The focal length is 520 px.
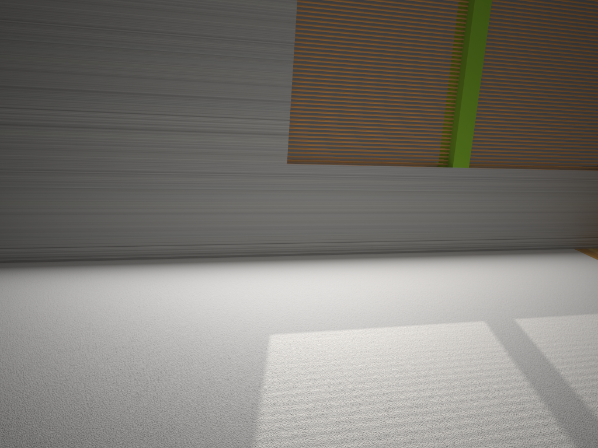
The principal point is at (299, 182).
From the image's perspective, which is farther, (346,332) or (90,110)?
(90,110)

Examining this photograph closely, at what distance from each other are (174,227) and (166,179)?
1.08ft

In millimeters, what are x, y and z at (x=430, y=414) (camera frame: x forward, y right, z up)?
(2030, 516, -912)

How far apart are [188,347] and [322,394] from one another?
672 millimetres

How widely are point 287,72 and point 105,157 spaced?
1.28 metres

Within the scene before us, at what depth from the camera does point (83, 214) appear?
3.26 m

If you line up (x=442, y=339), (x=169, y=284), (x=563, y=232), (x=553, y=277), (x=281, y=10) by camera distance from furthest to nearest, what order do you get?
(x=563, y=232) → (x=553, y=277) → (x=281, y=10) → (x=169, y=284) → (x=442, y=339)

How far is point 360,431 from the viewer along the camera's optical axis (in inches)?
75.0

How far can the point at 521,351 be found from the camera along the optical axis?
256cm

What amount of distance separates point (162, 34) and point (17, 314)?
5.76 feet

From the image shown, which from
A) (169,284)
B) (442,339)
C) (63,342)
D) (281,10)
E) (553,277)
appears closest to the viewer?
(63,342)

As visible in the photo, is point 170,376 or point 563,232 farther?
point 563,232

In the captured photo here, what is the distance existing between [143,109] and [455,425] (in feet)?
7.97

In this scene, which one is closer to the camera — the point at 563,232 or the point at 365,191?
the point at 365,191

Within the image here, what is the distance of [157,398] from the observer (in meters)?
2.01

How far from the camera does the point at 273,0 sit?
326 centimetres

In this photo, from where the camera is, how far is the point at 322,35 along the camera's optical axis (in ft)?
11.4

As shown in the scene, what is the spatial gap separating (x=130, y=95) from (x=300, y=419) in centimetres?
215

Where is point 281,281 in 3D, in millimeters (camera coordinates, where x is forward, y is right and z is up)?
(3219, -107, -616)

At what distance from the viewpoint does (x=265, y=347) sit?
2440mm

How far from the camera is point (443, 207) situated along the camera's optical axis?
153 inches

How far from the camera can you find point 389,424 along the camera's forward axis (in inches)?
77.0

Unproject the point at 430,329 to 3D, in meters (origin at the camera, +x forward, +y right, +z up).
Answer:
(2.73, 0.69, -0.78)
